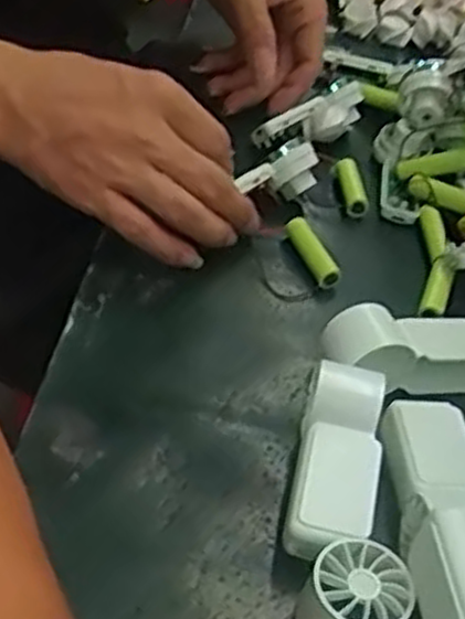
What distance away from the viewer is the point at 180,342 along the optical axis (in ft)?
1.440

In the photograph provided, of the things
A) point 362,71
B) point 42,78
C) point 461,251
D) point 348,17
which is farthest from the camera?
point 348,17

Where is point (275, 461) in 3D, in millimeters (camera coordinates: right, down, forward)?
(20, 70, 393)

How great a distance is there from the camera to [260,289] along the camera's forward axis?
0.493 metres

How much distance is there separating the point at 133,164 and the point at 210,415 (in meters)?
0.140

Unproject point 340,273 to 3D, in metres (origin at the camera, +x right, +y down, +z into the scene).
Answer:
(0.063, -0.021, 0.496)

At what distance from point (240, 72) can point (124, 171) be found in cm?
19.7

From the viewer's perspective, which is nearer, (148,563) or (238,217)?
(148,563)

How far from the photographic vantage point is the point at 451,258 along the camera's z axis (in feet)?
1.664

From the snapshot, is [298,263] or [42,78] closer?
[42,78]

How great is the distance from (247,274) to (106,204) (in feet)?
0.307

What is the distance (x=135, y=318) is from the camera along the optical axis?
443 mm

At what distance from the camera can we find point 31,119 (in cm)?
45.8

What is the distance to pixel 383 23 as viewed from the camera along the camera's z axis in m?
0.774

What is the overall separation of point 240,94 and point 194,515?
0.355 meters

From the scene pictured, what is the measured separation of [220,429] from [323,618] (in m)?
0.115

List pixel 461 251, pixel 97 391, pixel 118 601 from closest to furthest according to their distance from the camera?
pixel 118 601
pixel 97 391
pixel 461 251

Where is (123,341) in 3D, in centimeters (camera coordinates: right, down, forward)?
(-5.6, 1.6, 43.4)

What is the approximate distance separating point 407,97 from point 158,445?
1.118 feet

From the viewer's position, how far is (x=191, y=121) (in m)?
0.466

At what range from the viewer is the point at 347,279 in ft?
1.623

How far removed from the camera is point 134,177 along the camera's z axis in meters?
0.455

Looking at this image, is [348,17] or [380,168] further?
[348,17]
